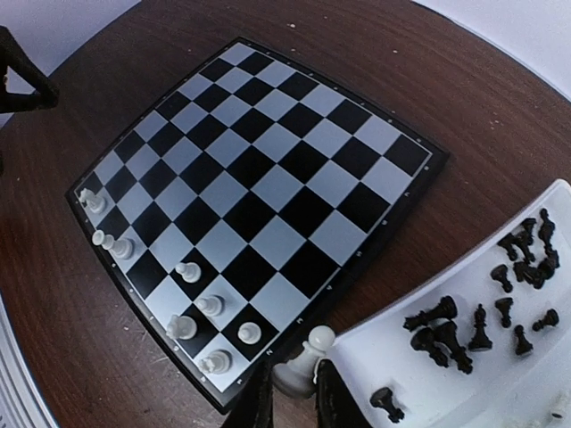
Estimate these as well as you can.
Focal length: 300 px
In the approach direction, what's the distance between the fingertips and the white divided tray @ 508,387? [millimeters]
About 38 millimeters, forward only.
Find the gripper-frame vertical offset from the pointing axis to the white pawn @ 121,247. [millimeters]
Go 33 millimeters down.
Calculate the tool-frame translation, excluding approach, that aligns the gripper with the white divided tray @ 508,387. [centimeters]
Shift 17.6 centimeters right and 11.3 centimeters down.
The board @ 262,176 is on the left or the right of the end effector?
Easy: left.
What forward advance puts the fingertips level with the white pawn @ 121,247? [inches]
Estimated 5.3 inches.
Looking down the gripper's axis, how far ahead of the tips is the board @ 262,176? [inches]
Around 7.0 inches forward.
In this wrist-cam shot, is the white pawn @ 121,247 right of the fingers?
no
